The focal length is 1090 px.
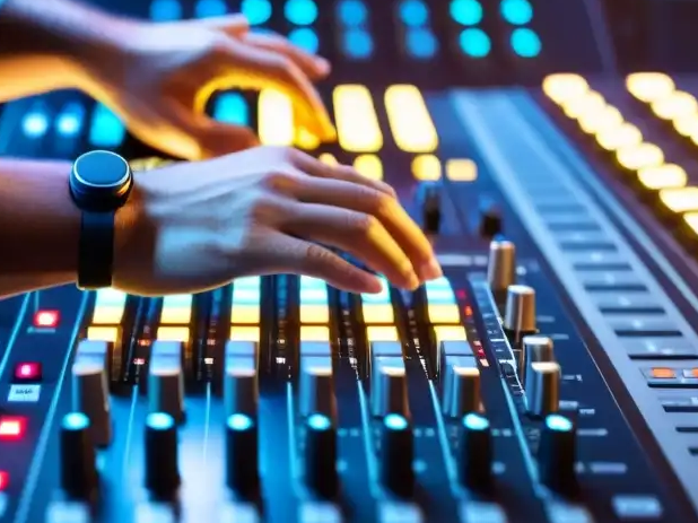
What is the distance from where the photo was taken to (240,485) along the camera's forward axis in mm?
571

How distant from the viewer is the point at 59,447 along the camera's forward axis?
1.87 ft

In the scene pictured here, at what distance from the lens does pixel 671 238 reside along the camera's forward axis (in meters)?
0.89

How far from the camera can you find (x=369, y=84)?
1234 mm

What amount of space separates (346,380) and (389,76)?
0.63 m

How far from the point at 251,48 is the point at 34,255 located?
1.34ft

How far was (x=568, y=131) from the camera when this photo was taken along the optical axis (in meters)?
1.11

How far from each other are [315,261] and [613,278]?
0.25 m

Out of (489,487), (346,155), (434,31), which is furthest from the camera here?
(434,31)

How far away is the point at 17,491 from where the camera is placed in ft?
1.87

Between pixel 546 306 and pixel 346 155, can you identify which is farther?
pixel 346 155

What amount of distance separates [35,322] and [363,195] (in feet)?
0.78

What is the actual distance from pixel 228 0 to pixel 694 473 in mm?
855

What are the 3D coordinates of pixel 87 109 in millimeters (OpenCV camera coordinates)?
(-272, -159, 1119)

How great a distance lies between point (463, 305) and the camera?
2.55 feet

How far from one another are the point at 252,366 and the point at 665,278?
1.15ft

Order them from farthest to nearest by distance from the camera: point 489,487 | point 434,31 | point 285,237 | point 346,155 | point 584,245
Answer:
point 434,31, point 346,155, point 584,245, point 285,237, point 489,487

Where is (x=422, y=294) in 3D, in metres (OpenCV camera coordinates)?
(0.05, 0.02, 0.78)

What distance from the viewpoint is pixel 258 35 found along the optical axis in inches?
43.5

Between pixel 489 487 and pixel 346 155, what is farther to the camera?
pixel 346 155

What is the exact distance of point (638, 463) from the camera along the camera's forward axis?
62 cm

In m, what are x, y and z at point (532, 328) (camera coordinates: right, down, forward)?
(0.12, 0.04, 0.74)

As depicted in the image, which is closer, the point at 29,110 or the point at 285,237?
the point at 285,237
